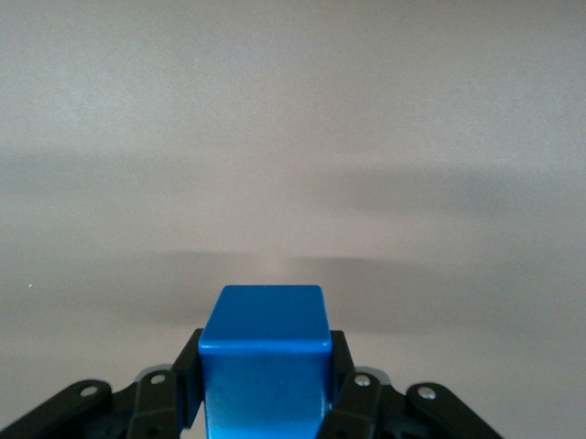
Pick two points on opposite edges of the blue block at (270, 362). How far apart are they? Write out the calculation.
Physical size ≈ 4.8 cm
Endpoints: (201, 362), (330, 362)
Size in the image = 330 − 201 = 129 px
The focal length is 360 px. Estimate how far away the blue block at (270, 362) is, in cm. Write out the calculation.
Depth = focal length × physical size / size in the image = 360 × 4.8 / 129 = 13.4 cm
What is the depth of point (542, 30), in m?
0.23
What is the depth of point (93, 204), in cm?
25.4
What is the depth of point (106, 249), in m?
0.26
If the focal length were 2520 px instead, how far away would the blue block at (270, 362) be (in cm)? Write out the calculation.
Depth = focal length × physical size / size in the image = 2520 × 4.8 / 129 = 93.8 cm
